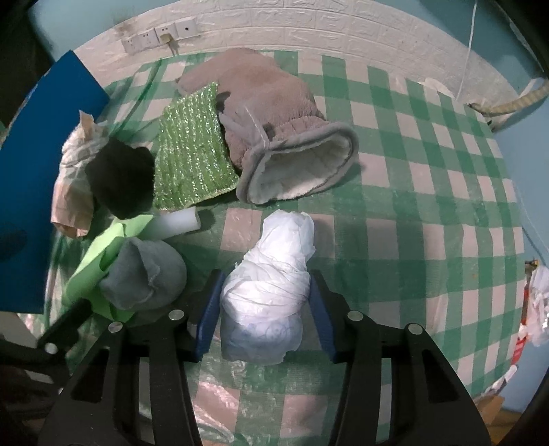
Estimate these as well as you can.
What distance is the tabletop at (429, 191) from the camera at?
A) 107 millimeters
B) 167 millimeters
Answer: B
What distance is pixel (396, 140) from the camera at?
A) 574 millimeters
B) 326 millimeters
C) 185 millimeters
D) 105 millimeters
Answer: C
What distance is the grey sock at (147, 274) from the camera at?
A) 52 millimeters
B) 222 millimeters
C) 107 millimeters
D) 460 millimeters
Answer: C
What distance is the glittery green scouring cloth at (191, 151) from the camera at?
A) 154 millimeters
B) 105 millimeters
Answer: A
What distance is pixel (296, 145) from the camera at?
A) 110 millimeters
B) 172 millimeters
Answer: A
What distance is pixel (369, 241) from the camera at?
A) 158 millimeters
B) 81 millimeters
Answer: A
